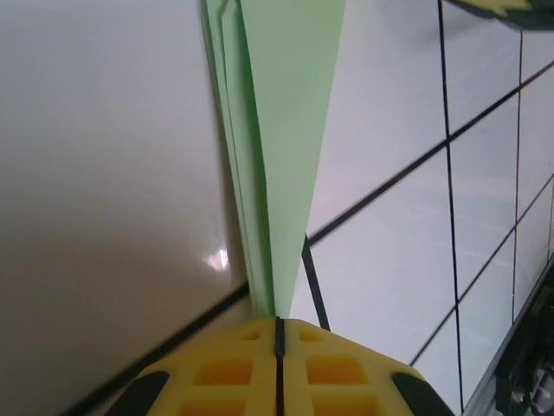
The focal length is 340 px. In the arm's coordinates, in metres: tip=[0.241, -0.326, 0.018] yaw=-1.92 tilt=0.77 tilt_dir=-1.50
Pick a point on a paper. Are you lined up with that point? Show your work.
Paper: at (272, 49)
Going straight down, the gripper lands at: (262, 323)
Offset right in the picture ≈ 0.004 m
Offset up in the picture ≈ 0.075 m
Picture right, in the arm's axes = (cos(yaw), sin(yaw)) = (cos(-1.92), sin(-1.92)) = (-0.342, -0.940)
Picture up, in the arm's axes = (-sin(yaw), cos(yaw)) = (0.940, -0.342)
Move = offset right × picture right + offset up × picture up = 0.004 × (-0.342, -0.940) + 0.075 × (0.940, -0.342) = (0.069, -0.029) m
Target = tip + move = (0.241, -0.326) + (0.069, -0.029) = (0.310, -0.355) m
Length of the move = √(0.069² + (-0.029)²) = 0.075 m
Lined up (within 0.02 m)? 0.075 ≥ 0.02, so no
